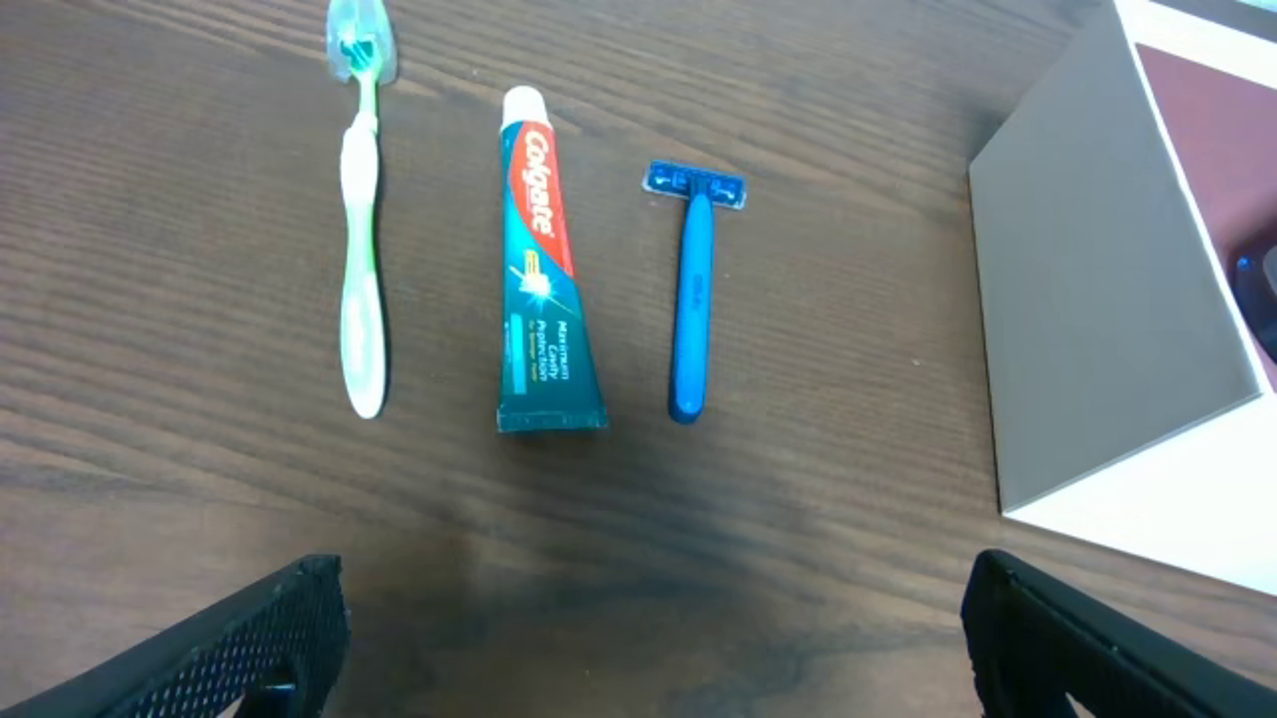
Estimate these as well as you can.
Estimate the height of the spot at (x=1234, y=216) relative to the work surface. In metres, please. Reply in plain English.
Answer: Relative to the work surface, the height of the spot at (x=1234, y=216) is 0.023 metres.
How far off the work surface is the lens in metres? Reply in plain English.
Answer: The camera is 0.192 metres above the work surface.
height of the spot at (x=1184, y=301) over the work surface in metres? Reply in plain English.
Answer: Measured up from the work surface, the spot at (x=1184, y=301) is at 0.086 metres.
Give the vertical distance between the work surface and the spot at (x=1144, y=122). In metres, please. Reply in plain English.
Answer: The spot at (x=1144, y=122) is 0.092 metres above the work surface.
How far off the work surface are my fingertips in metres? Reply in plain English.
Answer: The tool tip's height over the work surface is 0.095 metres.
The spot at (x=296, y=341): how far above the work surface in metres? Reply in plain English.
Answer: Measured up from the work surface, the spot at (x=296, y=341) is at 0.000 metres.
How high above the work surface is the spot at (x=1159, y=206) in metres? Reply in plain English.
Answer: Measured up from the work surface, the spot at (x=1159, y=206) is at 0.088 metres.
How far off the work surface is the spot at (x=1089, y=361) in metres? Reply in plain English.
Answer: The spot at (x=1089, y=361) is 0.052 metres above the work surface.
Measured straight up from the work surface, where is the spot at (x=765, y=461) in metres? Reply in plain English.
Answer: Measured up from the work surface, the spot at (x=765, y=461) is at 0.000 metres.
